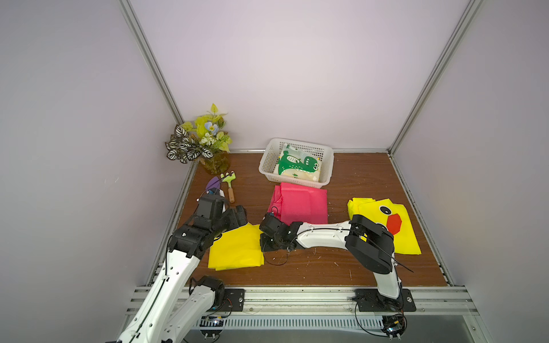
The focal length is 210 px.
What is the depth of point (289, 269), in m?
0.826
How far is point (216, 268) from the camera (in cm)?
81.4
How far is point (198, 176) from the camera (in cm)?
113.6
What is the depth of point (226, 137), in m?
0.986
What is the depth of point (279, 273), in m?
0.816
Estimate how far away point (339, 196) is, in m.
1.016
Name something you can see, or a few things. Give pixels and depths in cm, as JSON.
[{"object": "artificial plant in vase", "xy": [206, 139], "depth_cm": 96.7}]
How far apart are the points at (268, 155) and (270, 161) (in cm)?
4.7
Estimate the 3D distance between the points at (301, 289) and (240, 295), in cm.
22.9
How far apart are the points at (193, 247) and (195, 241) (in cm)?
1.4
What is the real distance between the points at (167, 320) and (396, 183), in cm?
111.1
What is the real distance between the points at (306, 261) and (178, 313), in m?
0.478
